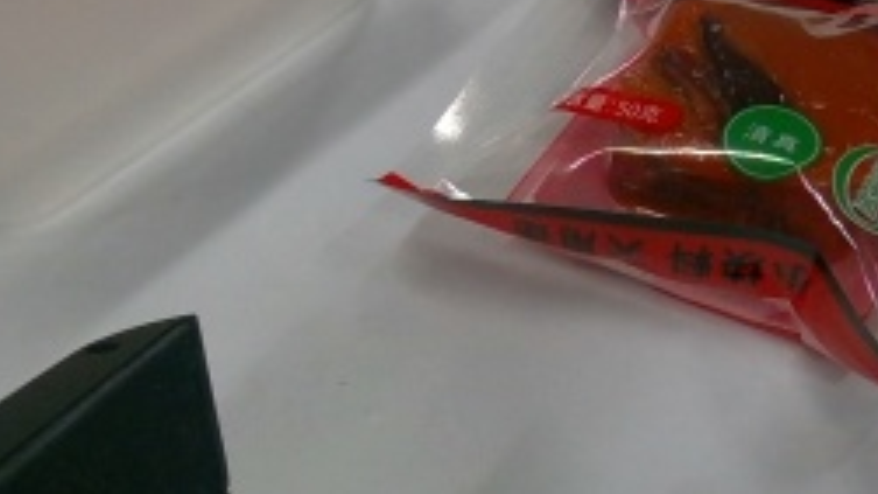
Measure the straight-line distance from the packet at pixel [704, 141] to the green round sticker at pixel [771, 141].
1.2 cm.

I need the width of the green round sticker at pixel [771, 141].
A: 1.6 cm
B: 3.2 cm
A

What's the depth to the packet?
A: 13.8 cm
B: 21.2 cm
A

What is the depth value of the green round sticker at pixel [771, 141]?
A: 21.3 cm
B: 13.4 cm
B

